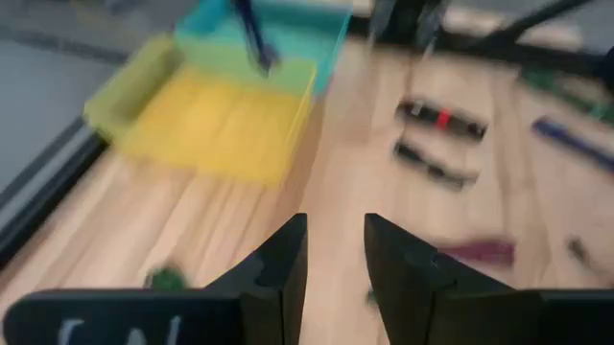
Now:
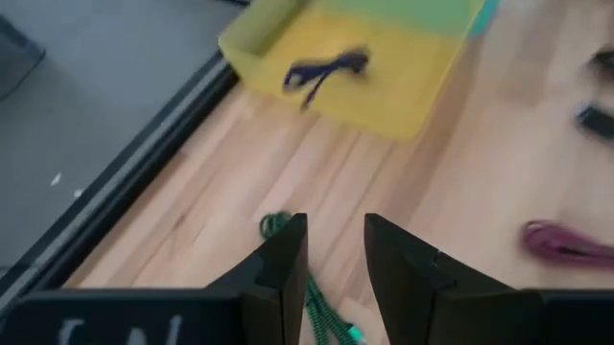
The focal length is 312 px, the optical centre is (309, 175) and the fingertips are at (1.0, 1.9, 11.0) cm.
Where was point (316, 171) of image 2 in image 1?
[197, 220]
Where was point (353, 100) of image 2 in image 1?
[223, 153]
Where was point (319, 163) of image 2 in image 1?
[200, 212]
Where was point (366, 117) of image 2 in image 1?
[238, 164]
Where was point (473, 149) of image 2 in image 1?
[326, 184]
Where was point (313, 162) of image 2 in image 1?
[194, 211]
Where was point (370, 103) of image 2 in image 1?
[237, 155]
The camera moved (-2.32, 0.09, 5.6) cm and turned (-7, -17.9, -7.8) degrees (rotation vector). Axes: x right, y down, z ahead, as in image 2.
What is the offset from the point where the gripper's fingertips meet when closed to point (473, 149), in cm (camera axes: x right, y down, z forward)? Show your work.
Match in image 1: (326, 184)
Lens distortion: small
With the camera's turn undone = (326, 184) rotated by (7, 17.9, 7.8) degrees = (430, 154)
Shift in x = 430 - 473 = -43 px
Pixels from centre = 430 - 309 = 121 px
Depth = (focal length * move right - pixels from centre * move ahead) / shift = (312 * (-2.32) - 121 * 5.6) / (-43) = (-723.84 - 677.6) / (-43) = -1401.44 / (-43) = 32.6 cm
Right of the camera ≈ 17.3 cm
Down from the camera ≈ -2.8 cm
Offset = (right, down, depth) - fingertips = (17.3, -2.8, 32.6) - (1.0, 1.9, 11.0) = (16.3, -4.7, 21.6) cm
Between the fingers? no
